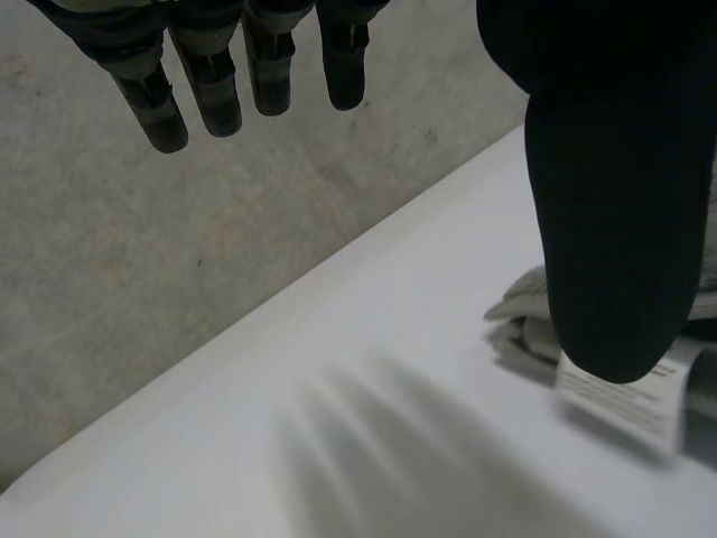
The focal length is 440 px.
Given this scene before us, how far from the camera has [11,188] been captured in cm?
52.6

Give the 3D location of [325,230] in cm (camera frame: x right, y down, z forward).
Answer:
(-5.2, -6.5, 67.7)

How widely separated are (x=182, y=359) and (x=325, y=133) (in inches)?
15.27

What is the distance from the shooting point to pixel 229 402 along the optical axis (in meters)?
0.402

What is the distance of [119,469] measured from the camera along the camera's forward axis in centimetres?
40.1

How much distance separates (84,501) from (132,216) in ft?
1.122

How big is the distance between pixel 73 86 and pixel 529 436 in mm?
625

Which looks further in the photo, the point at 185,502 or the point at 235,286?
the point at 235,286

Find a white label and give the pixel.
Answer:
(627, 393)

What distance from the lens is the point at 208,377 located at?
0.494m

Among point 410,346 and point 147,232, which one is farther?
point 147,232

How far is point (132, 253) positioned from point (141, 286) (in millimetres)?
45

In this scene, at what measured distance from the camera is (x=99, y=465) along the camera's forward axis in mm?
437

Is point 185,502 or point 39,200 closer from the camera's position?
point 185,502

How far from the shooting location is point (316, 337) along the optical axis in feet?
1.405

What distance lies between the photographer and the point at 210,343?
0.618 m

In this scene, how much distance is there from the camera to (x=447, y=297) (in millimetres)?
355

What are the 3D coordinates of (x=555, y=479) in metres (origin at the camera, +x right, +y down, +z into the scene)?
(0.079, 0.083, 0.176)
